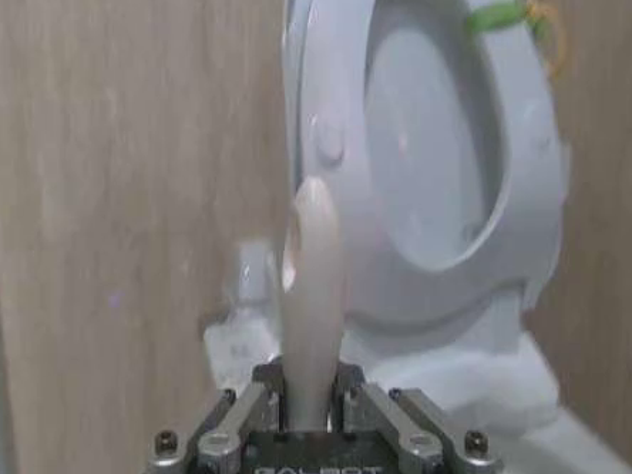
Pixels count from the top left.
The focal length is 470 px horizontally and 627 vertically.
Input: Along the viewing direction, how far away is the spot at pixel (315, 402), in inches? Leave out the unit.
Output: 7.1
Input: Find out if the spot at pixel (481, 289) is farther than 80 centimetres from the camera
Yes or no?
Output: no
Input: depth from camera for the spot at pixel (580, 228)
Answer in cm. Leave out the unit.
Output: 96.4
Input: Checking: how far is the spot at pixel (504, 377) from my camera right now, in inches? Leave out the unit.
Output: 26.4
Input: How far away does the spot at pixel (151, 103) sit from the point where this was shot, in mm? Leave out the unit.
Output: 698
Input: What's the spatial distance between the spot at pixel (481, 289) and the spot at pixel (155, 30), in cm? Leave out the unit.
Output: 55.8
